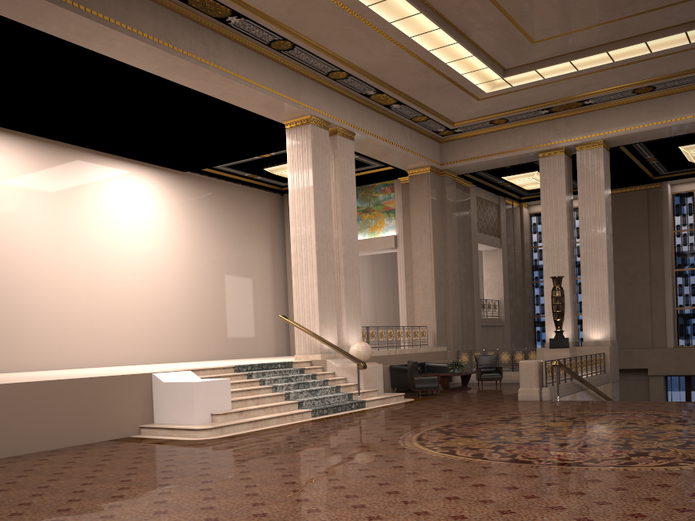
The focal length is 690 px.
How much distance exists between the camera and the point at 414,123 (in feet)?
64.1

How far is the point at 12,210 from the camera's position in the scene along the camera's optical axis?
15.8 metres

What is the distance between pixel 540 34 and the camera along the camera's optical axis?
48.5ft

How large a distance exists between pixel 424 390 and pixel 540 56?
782 centimetres

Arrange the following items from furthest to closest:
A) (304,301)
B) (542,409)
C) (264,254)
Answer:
1. (264,254)
2. (304,301)
3. (542,409)

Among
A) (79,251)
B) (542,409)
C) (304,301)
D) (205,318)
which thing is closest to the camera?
(542,409)

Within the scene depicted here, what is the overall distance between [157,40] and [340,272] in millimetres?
6434

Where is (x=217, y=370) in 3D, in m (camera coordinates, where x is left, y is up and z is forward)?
(2.44, -2.06, 12.92)

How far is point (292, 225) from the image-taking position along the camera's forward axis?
627 inches

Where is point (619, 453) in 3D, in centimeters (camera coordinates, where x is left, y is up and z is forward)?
(-295, -208, 725)

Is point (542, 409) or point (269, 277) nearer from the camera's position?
point (542, 409)

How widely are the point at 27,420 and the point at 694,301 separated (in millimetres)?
21647

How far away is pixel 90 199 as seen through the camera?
17.5 m

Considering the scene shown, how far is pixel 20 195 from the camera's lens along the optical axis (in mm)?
16023

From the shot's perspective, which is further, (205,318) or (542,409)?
(205,318)

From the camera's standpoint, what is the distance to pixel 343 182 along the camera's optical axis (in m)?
16.7

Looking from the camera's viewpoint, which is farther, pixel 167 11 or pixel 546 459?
pixel 167 11

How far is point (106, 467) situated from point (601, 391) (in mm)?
12837

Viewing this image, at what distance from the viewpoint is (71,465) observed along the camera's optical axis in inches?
316

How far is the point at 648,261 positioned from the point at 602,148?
23.4 ft

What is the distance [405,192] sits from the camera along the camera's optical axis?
21.8 meters

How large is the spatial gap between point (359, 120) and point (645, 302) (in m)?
12.9

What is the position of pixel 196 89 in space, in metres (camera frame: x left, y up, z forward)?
(2.91, 3.27, 14.09)
